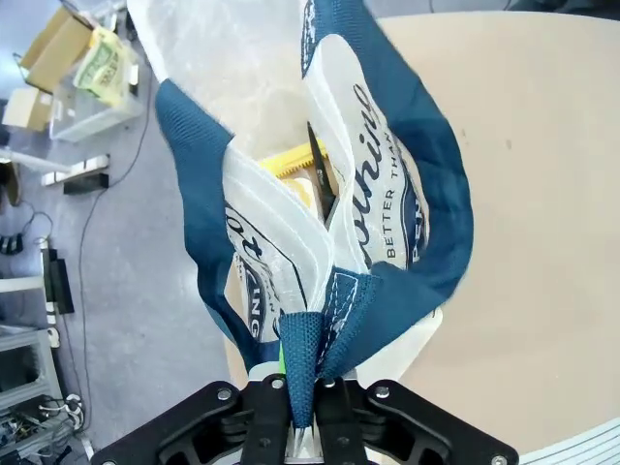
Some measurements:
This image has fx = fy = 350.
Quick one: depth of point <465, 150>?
15.3 inches

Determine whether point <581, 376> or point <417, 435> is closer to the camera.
Point <417, 435>

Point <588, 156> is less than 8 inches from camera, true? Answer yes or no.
No

